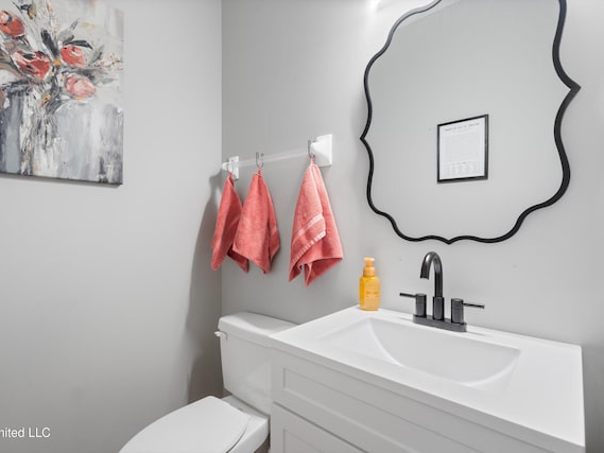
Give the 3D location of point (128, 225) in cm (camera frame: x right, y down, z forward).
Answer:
(-77, -1, 139)

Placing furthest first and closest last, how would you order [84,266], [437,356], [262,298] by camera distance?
1. [262,298]
2. [84,266]
3. [437,356]

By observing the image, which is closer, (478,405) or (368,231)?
(478,405)

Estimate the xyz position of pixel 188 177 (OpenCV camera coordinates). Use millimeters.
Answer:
(-583, -250, 1596)

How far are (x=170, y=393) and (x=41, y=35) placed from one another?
160cm

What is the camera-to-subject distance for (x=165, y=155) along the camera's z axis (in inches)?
59.3

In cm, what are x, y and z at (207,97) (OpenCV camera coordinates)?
(-51, -70, 167)

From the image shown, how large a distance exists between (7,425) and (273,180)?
4.44ft

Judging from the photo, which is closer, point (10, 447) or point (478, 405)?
point (478, 405)

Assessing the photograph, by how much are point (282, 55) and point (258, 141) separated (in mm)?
403

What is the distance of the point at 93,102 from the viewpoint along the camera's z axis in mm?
1269

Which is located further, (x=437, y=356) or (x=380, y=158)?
(x=380, y=158)

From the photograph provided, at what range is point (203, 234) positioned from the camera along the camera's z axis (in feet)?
5.43

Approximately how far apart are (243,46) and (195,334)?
1519 mm

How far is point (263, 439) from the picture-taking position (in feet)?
3.77

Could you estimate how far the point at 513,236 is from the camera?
2.85ft

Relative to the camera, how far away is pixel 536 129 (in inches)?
32.8

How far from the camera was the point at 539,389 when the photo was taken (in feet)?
1.91

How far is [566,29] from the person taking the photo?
2.62ft

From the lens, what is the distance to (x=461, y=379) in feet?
2.68

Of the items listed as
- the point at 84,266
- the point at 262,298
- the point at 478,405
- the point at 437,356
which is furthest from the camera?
the point at 262,298

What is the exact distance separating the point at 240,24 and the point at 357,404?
1.77m

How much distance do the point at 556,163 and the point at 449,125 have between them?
298mm
